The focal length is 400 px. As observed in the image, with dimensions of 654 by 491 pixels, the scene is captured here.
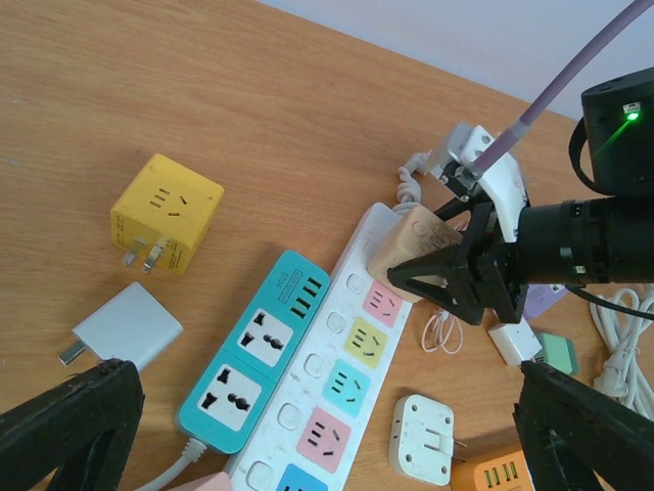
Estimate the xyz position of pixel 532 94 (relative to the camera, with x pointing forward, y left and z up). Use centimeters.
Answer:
(70.9, -37.4, 26.4)

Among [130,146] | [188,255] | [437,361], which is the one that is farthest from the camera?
[437,361]

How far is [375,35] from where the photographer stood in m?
0.585

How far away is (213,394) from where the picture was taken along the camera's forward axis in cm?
26.9

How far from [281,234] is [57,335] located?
7.62 inches

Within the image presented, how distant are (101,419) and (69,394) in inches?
0.43

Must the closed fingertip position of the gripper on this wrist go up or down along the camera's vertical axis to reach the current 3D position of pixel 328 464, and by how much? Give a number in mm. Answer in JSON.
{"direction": "down", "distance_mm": 124}

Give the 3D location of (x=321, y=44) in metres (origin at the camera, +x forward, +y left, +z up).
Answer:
(0.537, 0.003, 0.267)

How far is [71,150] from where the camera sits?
13.05 inches

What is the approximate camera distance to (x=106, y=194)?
329mm

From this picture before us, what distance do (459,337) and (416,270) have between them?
0.146m

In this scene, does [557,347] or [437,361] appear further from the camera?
[557,347]

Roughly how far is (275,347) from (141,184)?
153mm

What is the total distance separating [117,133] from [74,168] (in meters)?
0.051

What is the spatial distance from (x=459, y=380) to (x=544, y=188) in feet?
1.220

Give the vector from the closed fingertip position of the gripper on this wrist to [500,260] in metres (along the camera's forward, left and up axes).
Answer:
(0.166, -0.115, 0.022)

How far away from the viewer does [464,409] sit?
383 millimetres

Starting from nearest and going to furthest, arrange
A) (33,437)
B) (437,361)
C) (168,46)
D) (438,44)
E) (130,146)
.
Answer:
1. (33,437)
2. (130,146)
3. (437,361)
4. (168,46)
5. (438,44)

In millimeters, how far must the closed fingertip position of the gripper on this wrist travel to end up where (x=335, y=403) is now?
227

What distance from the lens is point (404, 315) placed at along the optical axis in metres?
0.368

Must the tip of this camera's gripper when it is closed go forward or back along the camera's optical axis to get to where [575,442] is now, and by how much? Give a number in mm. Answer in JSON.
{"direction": "back", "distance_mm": 23}

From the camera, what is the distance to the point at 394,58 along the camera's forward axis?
0.598m

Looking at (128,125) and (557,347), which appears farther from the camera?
(557,347)

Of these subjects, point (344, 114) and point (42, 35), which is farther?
point (344, 114)

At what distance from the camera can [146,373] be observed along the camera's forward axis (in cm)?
28.5

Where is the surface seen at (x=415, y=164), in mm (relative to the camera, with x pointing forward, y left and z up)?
(486, -111, 95)

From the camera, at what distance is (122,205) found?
27.0 centimetres
